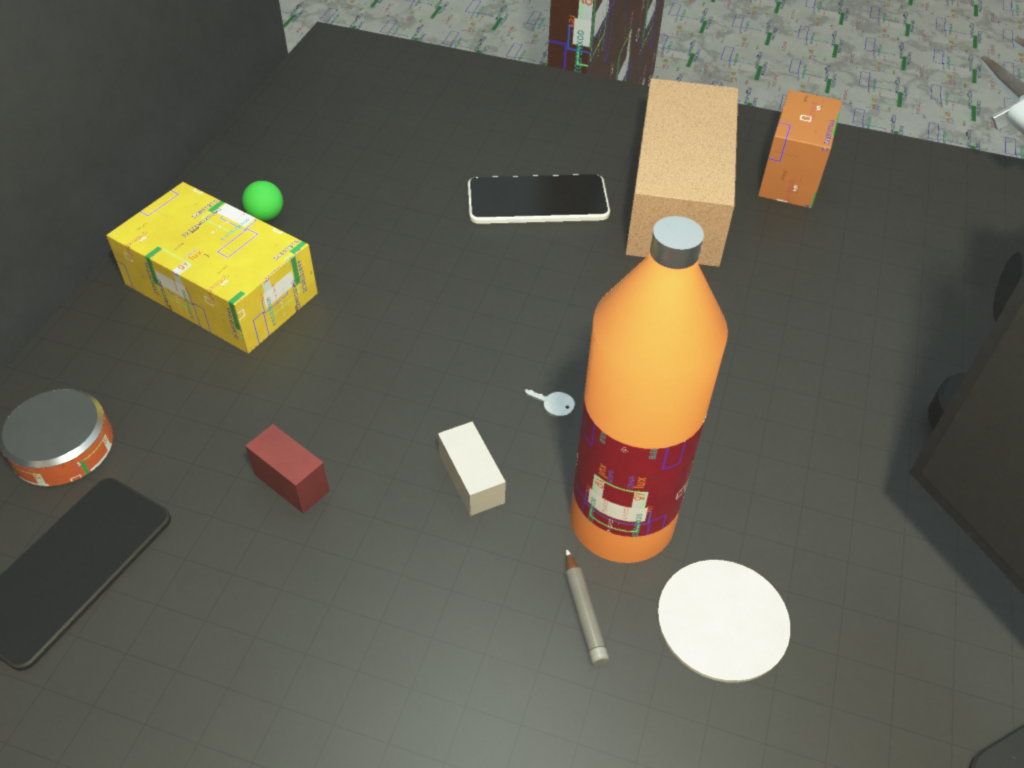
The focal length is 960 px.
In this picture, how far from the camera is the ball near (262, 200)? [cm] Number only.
101.4

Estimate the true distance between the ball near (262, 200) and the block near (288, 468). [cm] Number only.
35.9

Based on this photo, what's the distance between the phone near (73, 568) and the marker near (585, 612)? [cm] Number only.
40.3

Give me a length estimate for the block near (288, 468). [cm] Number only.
7.5

